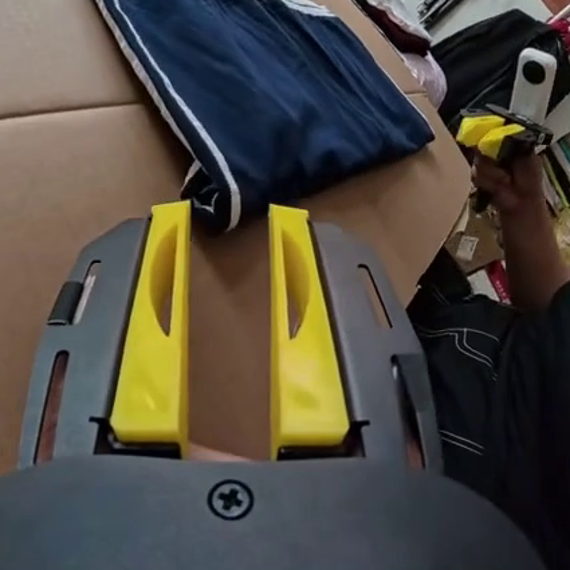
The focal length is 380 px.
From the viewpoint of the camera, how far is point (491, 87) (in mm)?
1884

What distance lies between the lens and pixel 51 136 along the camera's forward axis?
192mm

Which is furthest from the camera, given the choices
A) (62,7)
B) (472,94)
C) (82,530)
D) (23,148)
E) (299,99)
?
(472,94)

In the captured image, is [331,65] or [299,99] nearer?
[299,99]

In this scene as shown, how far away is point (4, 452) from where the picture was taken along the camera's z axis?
5.15 inches

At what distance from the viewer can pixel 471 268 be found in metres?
2.410

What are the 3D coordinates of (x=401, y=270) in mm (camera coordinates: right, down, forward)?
(137, -14, 437)

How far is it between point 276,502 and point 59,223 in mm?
190

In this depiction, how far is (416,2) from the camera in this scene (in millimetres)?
1982

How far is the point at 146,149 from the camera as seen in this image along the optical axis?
0.242 meters

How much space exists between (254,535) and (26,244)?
0.184 m

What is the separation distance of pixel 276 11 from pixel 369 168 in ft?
0.845

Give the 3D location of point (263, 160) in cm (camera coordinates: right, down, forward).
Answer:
(-1.5, -9.6, 28.1)

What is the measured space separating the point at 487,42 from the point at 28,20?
245.4 cm

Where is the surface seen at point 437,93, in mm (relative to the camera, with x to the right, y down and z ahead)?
(664, -752, 1375)

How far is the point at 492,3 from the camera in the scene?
174.4 cm

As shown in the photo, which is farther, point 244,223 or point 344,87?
point 344,87

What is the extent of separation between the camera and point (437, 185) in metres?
0.652

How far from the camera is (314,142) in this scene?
341mm

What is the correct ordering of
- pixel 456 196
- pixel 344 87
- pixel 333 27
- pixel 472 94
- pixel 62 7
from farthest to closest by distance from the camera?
pixel 472 94
pixel 456 196
pixel 333 27
pixel 344 87
pixel 62 7

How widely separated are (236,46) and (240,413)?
1.053ft

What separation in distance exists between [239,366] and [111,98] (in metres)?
0.211

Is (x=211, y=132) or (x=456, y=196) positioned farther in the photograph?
(x=456, y=196)
